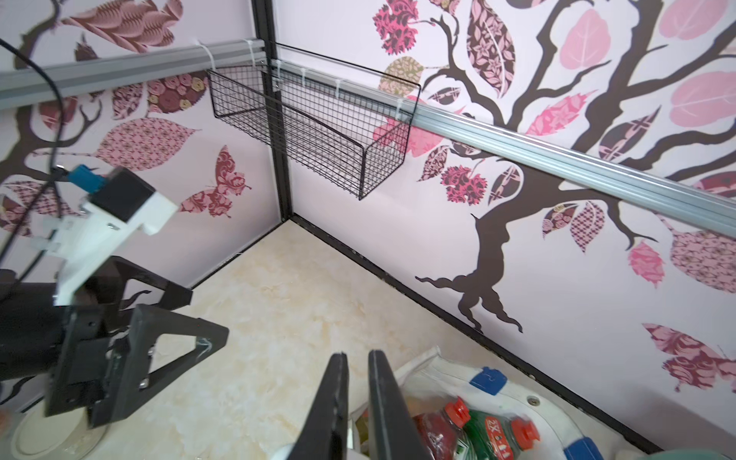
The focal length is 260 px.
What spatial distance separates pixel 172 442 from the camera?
0.427m

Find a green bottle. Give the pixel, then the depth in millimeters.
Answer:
[489, 430], 354 millimeters

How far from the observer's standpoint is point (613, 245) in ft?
1.326

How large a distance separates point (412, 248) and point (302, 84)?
1.426 feet

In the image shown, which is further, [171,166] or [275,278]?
[275,278]

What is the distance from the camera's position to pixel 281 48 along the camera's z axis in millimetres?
568

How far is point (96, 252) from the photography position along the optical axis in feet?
0.619

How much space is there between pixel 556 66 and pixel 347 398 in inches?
17.31

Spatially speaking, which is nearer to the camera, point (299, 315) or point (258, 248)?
point (299, 315)

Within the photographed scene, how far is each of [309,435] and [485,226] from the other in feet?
1.716

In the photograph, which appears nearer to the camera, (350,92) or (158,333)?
(158,333)

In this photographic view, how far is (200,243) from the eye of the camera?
2.149ft

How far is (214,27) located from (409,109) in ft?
1.301

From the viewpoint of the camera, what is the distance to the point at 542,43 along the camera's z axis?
33.6cm

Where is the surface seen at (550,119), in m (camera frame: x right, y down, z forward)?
(0.273, -0.135, 0.366)

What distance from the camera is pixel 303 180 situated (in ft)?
2.483

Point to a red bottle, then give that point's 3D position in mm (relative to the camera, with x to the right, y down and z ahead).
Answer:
[434, 430], at (106, 274, 362)

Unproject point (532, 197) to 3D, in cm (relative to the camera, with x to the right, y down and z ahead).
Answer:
(29.5, -3.7, 43.6)

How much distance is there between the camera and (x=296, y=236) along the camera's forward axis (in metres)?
0.779
